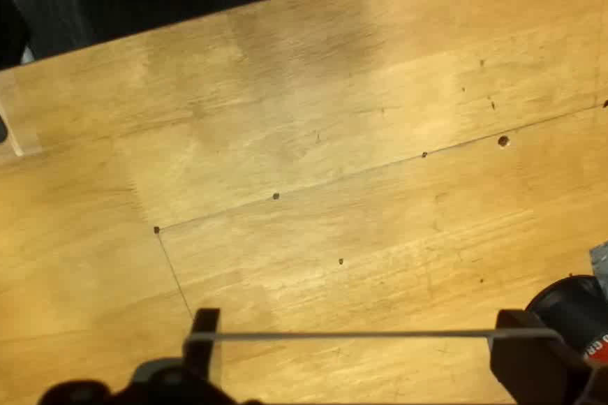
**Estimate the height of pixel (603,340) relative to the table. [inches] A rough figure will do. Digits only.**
3

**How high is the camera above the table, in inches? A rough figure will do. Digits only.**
16

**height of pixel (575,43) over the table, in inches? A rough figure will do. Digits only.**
0

